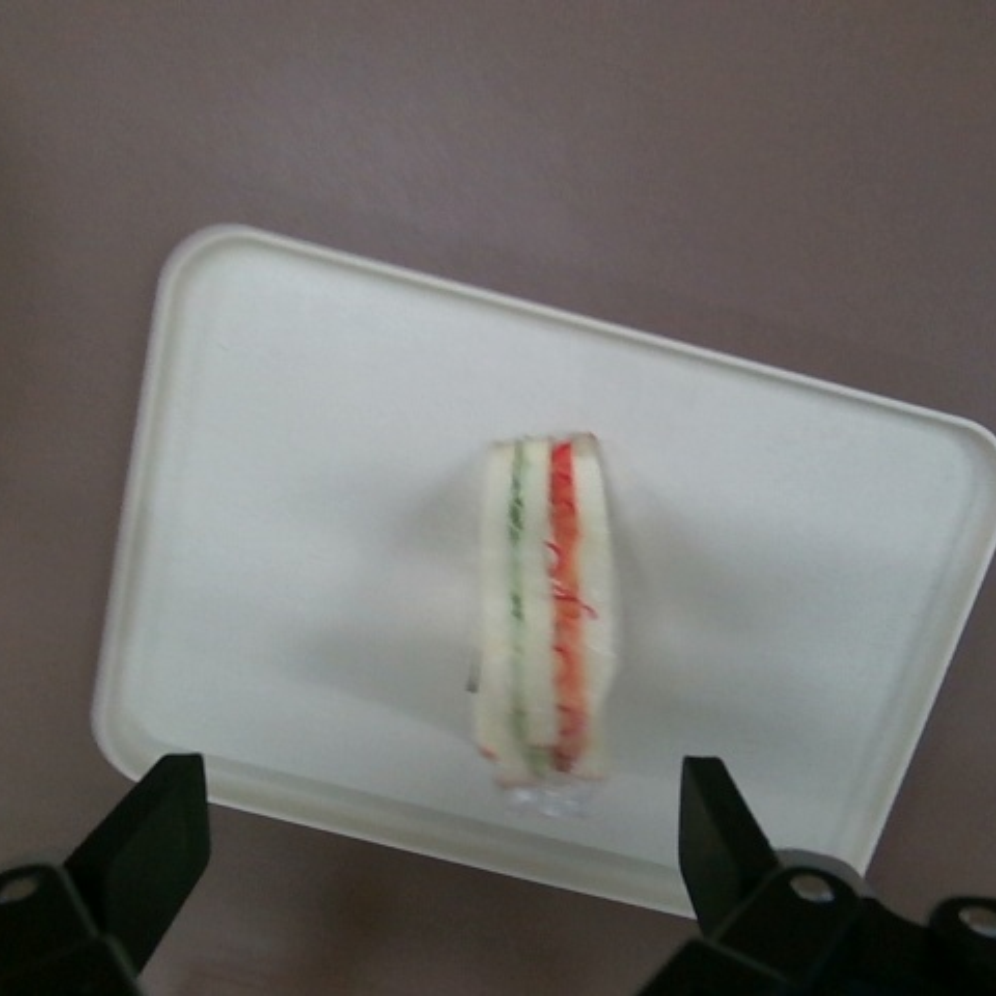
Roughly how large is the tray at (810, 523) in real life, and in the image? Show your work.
Actual size ≈ 38.4 cm
Edges: (129, 488), (929, 701)
Size in pixels = sqrt((929 - 129)^2 + (701 - 488)^2) = 828 px
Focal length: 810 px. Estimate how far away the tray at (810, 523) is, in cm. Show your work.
Distance from the camera = focal length * actual size / size in pixels = 810 * 38.4 / 828 = 37.6 cm
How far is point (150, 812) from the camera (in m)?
0.12
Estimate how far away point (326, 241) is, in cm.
34.4
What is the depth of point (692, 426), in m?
0.35
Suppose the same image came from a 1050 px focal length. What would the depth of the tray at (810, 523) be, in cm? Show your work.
Distance from the camera = focal length * actual size / size in pixels = 1050 * 38.4 / 828 = 48.7 cm
